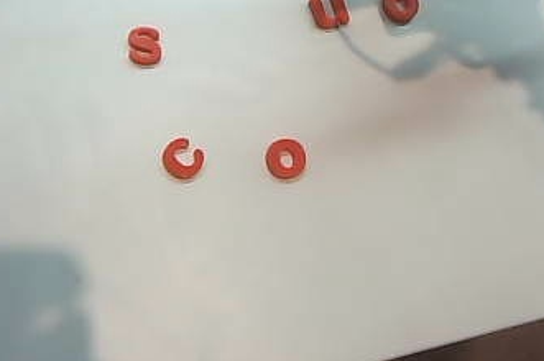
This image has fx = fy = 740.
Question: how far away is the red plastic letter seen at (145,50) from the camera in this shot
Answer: 455 mm

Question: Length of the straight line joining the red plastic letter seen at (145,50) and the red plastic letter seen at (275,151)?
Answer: 101 mm

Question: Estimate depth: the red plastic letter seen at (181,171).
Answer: 439 mm

